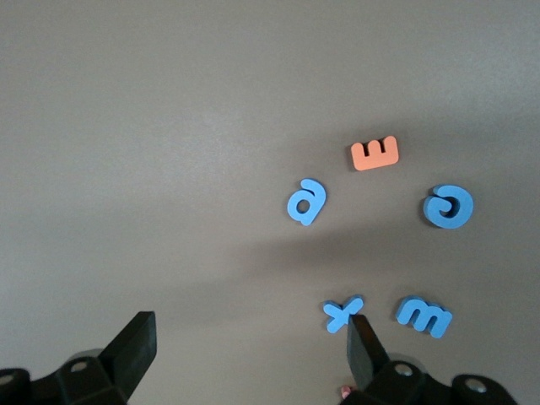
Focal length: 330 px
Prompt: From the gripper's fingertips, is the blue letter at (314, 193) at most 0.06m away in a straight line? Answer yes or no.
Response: No.

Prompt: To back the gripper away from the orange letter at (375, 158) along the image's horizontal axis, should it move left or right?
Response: left

